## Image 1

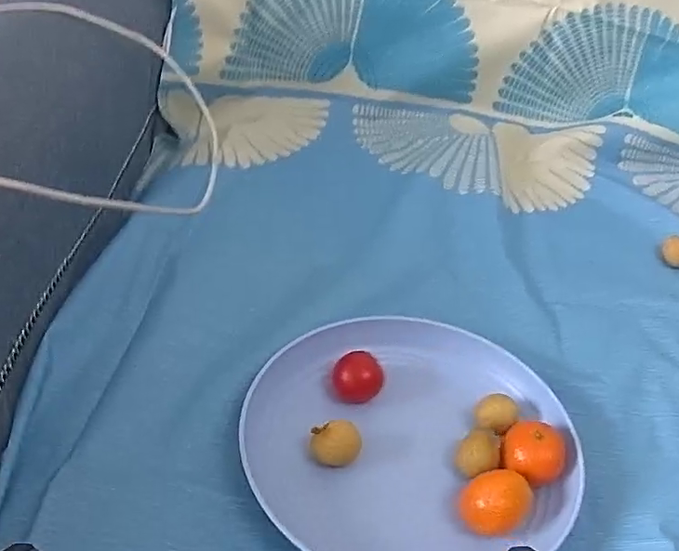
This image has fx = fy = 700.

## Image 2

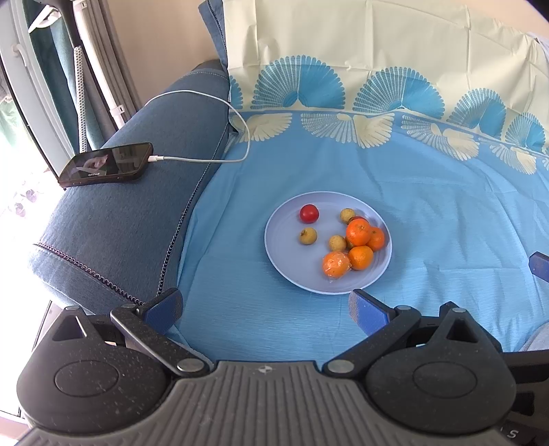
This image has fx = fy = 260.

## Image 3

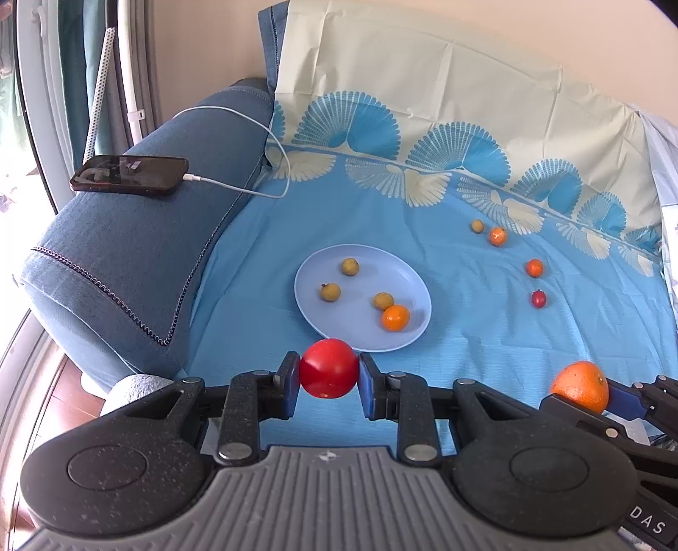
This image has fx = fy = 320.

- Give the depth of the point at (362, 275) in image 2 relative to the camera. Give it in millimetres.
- I'd estimate 345mm.
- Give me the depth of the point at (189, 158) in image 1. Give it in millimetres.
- Maybe 629mm.
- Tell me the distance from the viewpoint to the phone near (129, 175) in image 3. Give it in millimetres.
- It's about 319mm away.
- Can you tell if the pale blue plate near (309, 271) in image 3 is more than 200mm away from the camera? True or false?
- True
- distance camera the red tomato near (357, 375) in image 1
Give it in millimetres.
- I'd say 408mm.
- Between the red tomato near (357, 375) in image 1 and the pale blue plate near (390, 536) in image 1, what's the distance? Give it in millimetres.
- It comes to 102mm.
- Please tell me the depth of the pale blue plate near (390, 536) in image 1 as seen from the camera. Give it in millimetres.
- 341mm or so.
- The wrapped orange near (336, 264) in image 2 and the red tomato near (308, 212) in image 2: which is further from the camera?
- Looks like the red tomato.
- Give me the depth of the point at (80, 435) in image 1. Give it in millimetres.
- Estimated at 377mm.
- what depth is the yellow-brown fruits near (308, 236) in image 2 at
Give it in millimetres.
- It's about 380mm away.
